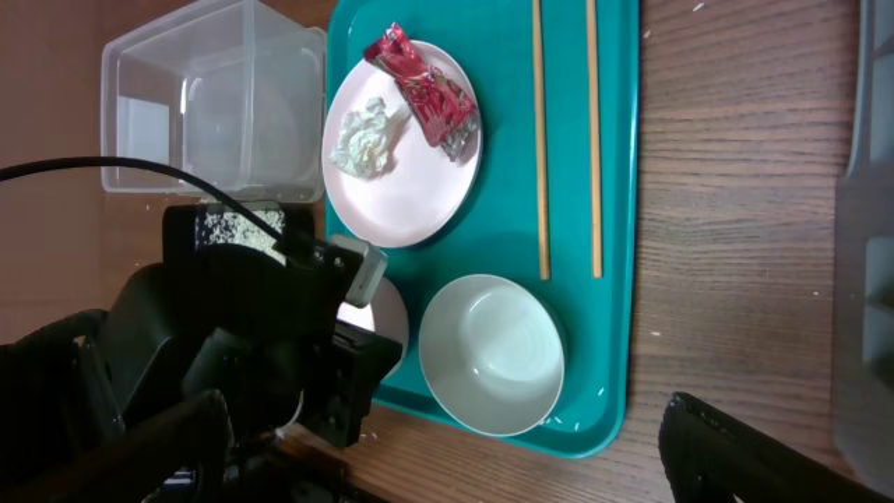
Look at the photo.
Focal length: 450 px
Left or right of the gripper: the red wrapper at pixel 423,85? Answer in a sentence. With respect to the fingers, the red wrapper at pixel 423,85 is located on the left.
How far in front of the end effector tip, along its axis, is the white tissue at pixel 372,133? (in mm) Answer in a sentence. Along the gripper's pointing direction, the white tissue at pixel 372,133 lies ahead of the fingertips by 374 mm.
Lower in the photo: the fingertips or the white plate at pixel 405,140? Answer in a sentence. In the photo, the fingertips appear lower than the white plate at pixel 405,140.
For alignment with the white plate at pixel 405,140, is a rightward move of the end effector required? No
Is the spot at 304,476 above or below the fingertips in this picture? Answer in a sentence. In the picture, the spot at 304,476 is below the fingertips.
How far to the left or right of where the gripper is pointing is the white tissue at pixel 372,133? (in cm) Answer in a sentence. The sideways correction needed to align the end effector with the white tissue at pixel 372,133 is 7.1 cm left.
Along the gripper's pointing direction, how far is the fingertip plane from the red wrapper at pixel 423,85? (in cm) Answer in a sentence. The axial distance from the jaws to the red wrapper at pixel 423,85 is 32.3 cm.
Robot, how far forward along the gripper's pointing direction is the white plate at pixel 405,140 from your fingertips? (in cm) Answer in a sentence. In the pointing direction, the distance still to close between the jaws and the white plate at pixel 405,140 is 35.5 cm.
